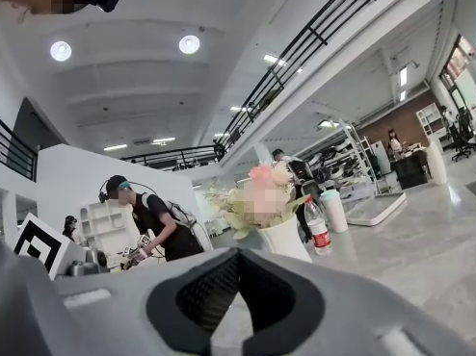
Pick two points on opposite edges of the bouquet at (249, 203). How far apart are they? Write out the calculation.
Real span ≈ 13.8 cm
Edge pixels: (224, 216), (291, 184)
Apparent span = √((291 - 224)² + (216 - 184)²) = 74 px
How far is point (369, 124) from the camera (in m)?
4.698
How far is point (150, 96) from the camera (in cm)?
523.3
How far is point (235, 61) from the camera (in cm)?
400.2
